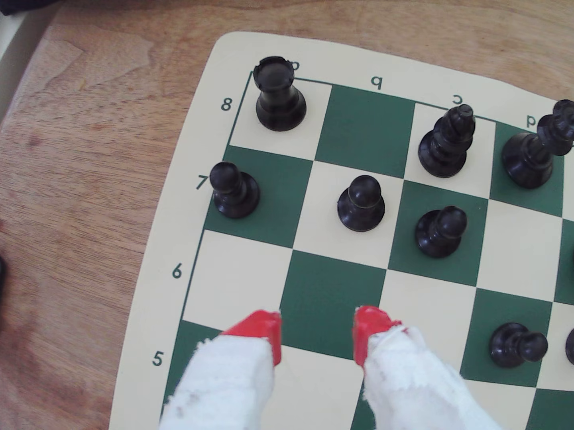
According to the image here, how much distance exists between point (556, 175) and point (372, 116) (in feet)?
0.29

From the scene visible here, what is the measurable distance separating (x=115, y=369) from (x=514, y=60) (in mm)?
233

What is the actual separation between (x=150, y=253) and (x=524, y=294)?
0.16 m

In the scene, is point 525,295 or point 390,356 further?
point 525,295

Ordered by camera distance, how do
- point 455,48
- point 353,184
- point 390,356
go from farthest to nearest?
point 455,48
point 353,184
point 390,356

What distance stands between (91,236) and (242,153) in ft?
0.25

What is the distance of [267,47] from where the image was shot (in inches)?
8.56

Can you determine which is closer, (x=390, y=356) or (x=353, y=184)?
(x=390, y=356)

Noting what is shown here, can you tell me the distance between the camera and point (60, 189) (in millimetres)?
210

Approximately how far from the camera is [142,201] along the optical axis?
0.670 ft

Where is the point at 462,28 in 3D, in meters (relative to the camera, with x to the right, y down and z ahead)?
(0.086, -0.094, 0.214)

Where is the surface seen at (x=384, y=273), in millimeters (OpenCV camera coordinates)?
(38, 23, 187)

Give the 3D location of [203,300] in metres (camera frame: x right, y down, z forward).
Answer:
(-0.033, 0.034, 0.190)

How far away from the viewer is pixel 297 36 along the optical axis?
21.9 cm

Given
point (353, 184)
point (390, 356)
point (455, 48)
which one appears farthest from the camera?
point (455, 48)

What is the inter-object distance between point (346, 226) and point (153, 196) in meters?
0.08

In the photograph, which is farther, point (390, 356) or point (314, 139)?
point (314, 139)

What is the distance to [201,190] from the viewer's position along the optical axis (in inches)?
7.96

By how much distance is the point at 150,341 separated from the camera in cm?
18.8

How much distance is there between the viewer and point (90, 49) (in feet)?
0.76

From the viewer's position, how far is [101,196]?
0.21 metres

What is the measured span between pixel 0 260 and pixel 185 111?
4.67 inches

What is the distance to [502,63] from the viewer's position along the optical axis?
0.21 m
